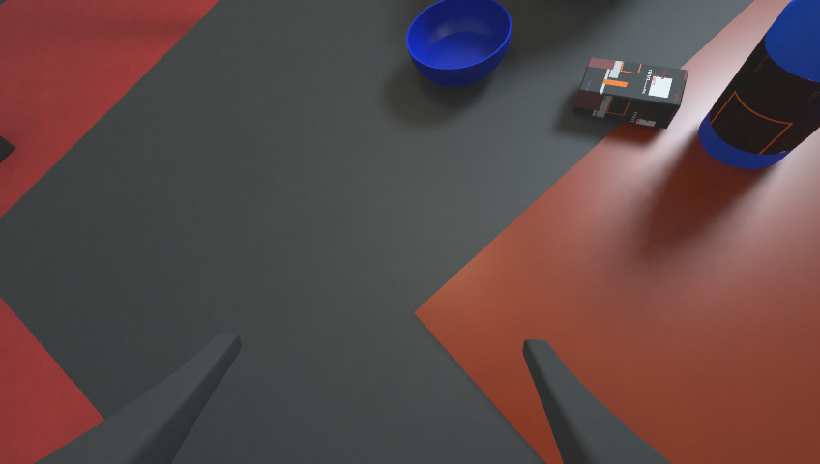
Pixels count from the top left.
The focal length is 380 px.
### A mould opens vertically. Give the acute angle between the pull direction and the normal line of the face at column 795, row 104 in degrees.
90 degrees

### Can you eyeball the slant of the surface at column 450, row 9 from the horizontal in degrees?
83 degrees

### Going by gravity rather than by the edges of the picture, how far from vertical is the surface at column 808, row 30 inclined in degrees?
27 degrees

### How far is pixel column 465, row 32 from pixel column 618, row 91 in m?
0.14 m

